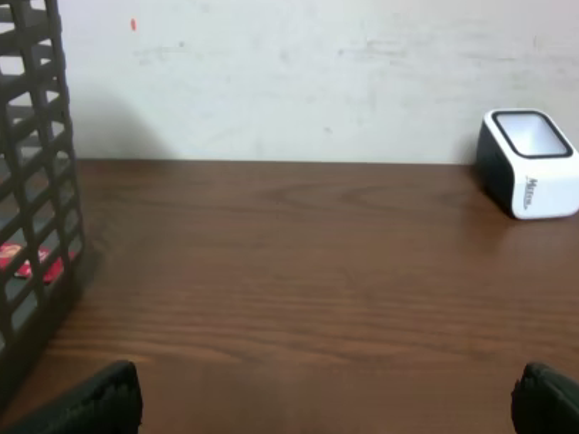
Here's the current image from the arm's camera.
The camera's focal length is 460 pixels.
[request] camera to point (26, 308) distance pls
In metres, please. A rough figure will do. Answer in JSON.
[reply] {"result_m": 0.31}
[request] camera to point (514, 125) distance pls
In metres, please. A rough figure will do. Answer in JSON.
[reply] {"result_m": 0.51}
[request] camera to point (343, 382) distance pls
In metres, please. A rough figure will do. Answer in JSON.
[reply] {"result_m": 0.30}
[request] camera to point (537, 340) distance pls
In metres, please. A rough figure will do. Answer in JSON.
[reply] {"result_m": 0.33}
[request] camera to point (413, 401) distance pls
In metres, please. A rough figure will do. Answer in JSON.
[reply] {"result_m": 0.29}
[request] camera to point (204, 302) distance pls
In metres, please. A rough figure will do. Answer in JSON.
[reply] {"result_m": 0.37}
